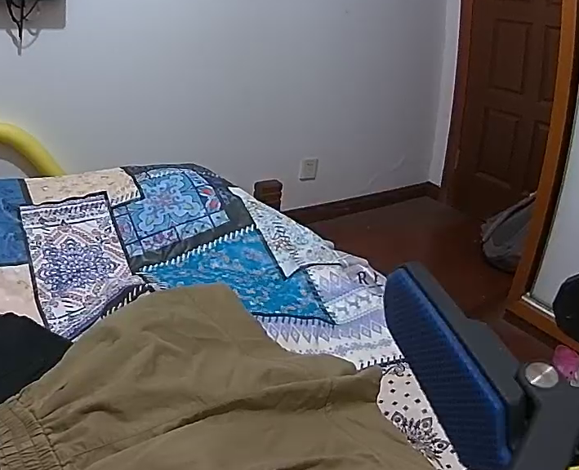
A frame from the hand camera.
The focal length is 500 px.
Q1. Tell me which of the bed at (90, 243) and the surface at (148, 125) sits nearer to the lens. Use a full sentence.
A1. Checking the bed at (90, 243) against the surface at (148, 125), the one with less depth is the bed at (90, 243).

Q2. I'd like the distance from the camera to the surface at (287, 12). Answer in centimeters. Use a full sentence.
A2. Seen from the camera, the surface at (287, 12) lies at a depth of 181.3 cm.

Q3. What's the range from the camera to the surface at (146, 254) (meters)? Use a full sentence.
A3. From the lens, the surface at (146, 254) is about 0.846 m away.

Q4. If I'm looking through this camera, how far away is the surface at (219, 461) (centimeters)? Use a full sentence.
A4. The depth of the surface at (219, 461) is 34.8 cm.

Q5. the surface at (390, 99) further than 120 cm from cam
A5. Yes.

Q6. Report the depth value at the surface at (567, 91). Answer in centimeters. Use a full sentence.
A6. The surface at (567, 91) appears at a camera distance of 129.9 cm.

